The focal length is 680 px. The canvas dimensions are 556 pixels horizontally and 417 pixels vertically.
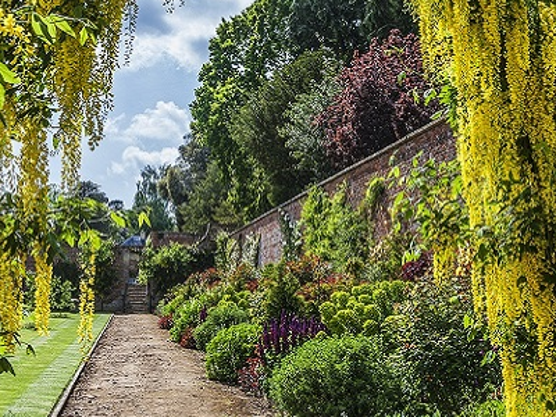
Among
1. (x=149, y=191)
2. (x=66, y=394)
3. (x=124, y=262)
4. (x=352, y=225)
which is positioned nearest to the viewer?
(x=66, y=394)

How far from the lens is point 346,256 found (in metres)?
12.4

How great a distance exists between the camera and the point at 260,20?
98.3 ft

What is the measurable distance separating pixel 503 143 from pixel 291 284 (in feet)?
27.4

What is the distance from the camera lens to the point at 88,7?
9.81ft

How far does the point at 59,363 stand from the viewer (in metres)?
12.0

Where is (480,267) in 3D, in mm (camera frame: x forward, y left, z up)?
(3252, -968, -283)

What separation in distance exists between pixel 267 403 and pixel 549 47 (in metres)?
6.46

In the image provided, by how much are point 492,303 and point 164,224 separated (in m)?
56.7

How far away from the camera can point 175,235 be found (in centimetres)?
3791

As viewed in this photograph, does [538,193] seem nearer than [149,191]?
Yes

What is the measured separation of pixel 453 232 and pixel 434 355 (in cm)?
265

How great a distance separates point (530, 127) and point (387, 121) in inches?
579

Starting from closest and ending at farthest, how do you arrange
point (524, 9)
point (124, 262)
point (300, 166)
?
point (524, 9)
point (300, 166)
point (124, 262)

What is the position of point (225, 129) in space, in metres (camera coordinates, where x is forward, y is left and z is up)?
(31.23, 2.38, 3.59)

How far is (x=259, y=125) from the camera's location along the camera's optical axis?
80.7ft

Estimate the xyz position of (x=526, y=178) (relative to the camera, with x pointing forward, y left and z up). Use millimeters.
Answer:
(3002, -1097, 132)

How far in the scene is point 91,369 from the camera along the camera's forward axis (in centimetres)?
1156

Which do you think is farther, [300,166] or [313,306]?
[300,166]

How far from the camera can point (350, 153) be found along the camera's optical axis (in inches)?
691

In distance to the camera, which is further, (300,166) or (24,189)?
(300,166)

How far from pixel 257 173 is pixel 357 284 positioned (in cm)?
1665

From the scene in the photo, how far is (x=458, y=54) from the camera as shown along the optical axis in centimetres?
283
